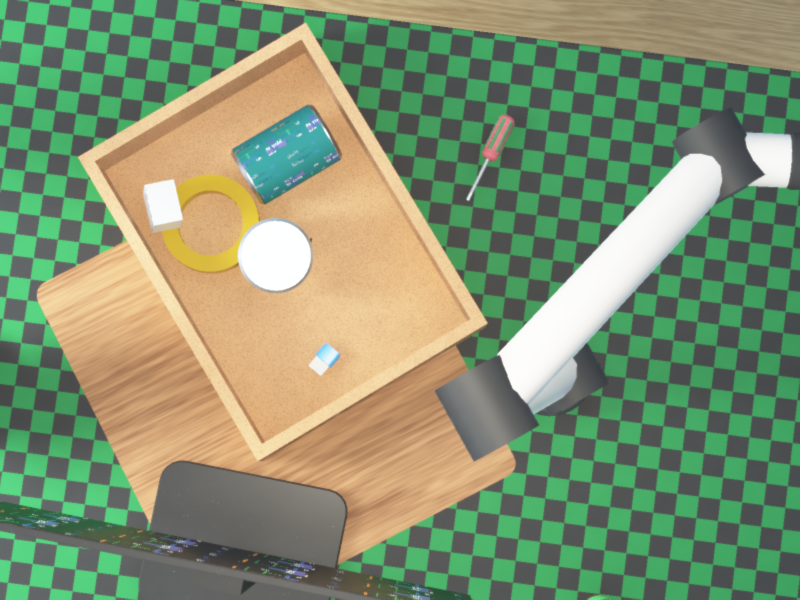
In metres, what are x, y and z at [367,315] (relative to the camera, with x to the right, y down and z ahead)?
(-0.038, 0.018, 2.222)

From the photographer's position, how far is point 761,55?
10.241 ft

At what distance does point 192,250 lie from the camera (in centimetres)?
223.0

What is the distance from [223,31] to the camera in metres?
2.25

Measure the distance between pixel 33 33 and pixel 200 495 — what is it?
22.78 inches

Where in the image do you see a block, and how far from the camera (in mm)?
(162,206), 2161 mm

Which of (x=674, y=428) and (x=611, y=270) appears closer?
(x=611, y=270)

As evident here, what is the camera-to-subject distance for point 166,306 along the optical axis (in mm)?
2152

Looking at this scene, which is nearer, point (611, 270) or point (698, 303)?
point (611, 270)

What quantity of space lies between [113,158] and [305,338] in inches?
11.94

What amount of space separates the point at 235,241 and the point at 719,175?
584 mm

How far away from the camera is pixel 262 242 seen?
2155mm

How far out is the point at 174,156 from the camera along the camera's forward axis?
2239mm

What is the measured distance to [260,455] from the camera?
7.011 ft

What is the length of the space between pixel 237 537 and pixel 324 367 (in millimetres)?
219

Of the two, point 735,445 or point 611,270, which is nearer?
point 611,270

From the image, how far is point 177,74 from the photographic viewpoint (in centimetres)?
225.1

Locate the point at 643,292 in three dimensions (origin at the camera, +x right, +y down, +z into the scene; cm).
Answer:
(28.3, -0.9, 222.6)
